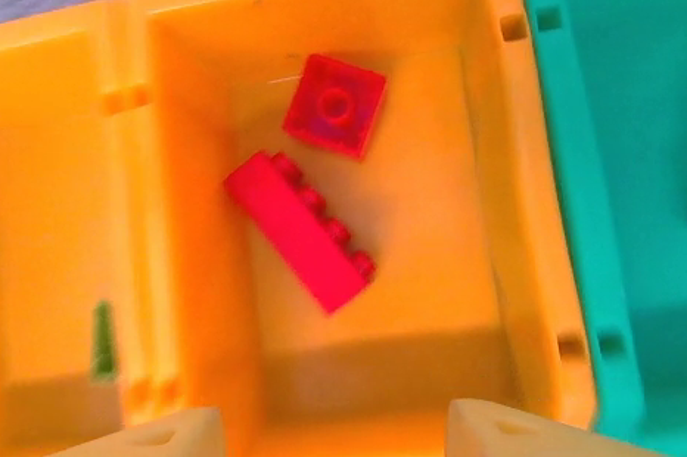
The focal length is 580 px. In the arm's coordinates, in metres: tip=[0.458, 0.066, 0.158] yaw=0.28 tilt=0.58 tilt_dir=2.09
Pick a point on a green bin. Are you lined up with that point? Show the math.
Green bin: at (621, 80)
Where the gripper would land: (388, 340)
Gap right in the image ~ 0.095 m
Gap up in the image ~ 0.101 m
Image right, in the arm's axes = (cos(yaw), sin(yaw)) = (cos(0.28), sin(0.28)) = (0.961, 0.276)
Image up, in the arm's axes = (-sin(yaw), cos(yaw)) = (-0.276, 0.961)
Move = gap right * image right + gap up * image up = 0.095 * (0.961, 0.276) + 0.101 * (-0.276, 0.961) = (0.063, 0.123) m
Goal = tip + move = (0.458, 0.066) + (0.063, 0.123) = (0.521, 0.189) m
Distance to move = sqrt(0.063**2 + 0.123**2) = 0.138 m
Lined up (within 0.02 m)? 0.138 >= 0.02, so no
